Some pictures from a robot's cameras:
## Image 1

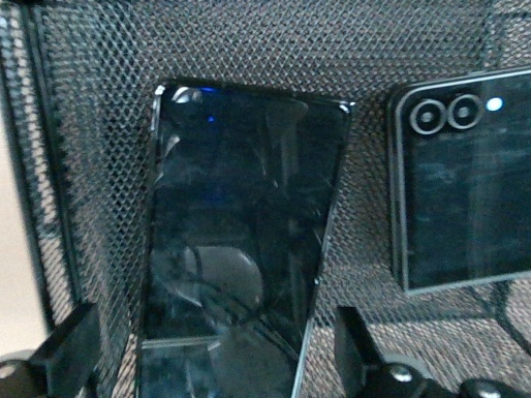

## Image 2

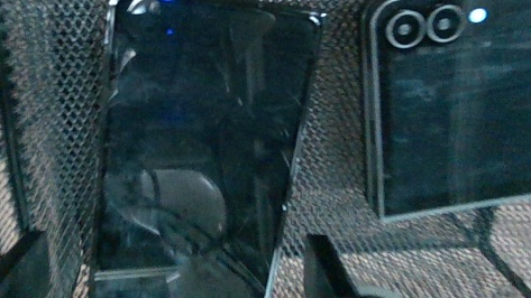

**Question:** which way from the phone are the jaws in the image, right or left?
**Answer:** Left.

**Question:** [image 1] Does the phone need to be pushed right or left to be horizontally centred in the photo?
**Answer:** Left.

